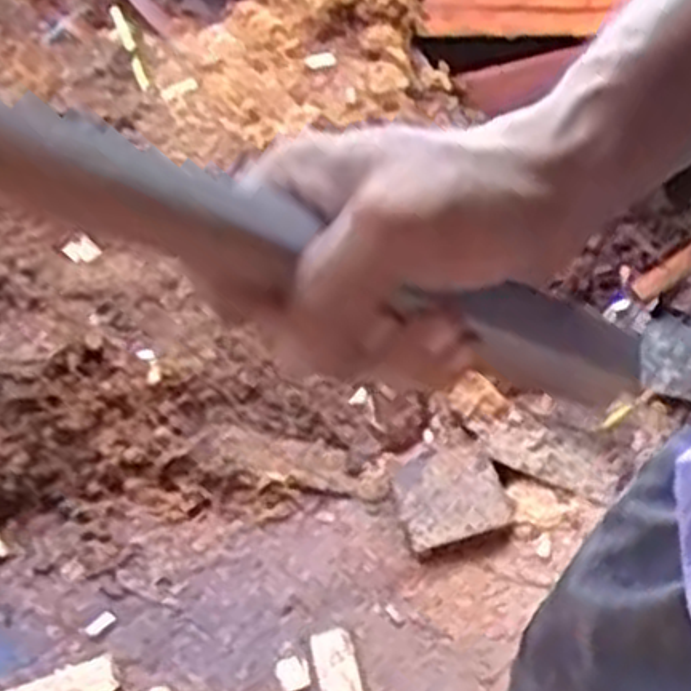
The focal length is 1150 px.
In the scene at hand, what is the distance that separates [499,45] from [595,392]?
1.26 metres

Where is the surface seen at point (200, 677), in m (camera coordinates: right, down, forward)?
(-0.166, 0.384, 1.342)

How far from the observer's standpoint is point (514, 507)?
1.41 m

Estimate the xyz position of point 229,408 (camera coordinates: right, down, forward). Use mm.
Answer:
(-143, 83, 1501)

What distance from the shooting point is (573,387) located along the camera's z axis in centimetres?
40.8

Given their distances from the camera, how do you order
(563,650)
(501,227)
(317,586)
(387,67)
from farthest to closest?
(387,67), (317,586), (563,650), (501,227)

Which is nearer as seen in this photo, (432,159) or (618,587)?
(432,159)

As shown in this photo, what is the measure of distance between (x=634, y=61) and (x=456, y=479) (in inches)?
42.05

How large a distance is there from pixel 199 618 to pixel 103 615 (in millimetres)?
114

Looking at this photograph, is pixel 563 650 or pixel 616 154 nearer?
pixel 616 154

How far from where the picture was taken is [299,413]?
1490 mm

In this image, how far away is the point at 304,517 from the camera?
1.46 m

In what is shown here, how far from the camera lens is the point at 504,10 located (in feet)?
5.30

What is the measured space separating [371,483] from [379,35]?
613mm

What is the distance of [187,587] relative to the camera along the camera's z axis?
4.666ft

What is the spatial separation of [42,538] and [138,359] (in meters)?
0.25

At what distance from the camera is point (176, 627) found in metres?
1.39

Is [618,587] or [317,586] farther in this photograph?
[317,586]

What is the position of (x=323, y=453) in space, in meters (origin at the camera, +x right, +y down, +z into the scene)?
(-0.026, 0.138, 1.474)

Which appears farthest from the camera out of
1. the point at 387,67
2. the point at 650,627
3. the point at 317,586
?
the point at 387,67

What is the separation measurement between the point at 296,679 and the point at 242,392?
14.96 inches

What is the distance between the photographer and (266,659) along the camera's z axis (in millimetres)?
1345

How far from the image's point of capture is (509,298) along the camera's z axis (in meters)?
0.39
